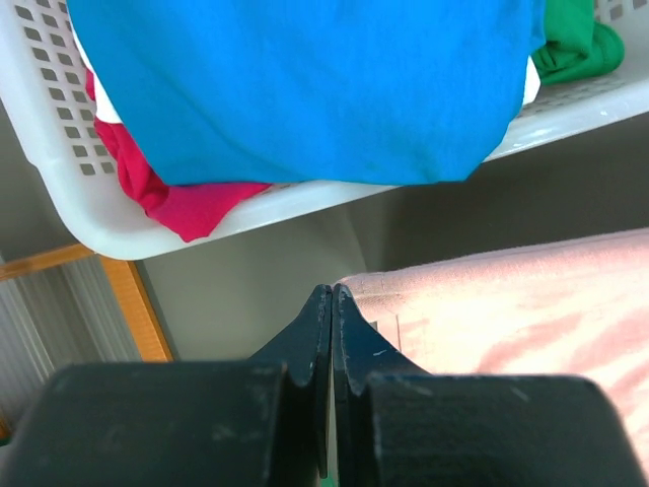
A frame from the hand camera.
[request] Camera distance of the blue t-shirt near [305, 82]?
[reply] Somewhere near 6.7 in.
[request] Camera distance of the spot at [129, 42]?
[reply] Somewhere near 7.1 in.
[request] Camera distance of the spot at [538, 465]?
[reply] Somewhere near 1.1 in.
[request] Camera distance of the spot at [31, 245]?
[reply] Somewhere near 12.6 in.
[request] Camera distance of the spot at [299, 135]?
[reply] Somewhere near 7.2 in.
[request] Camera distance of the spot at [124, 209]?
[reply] Somewhere near 8.7 in.
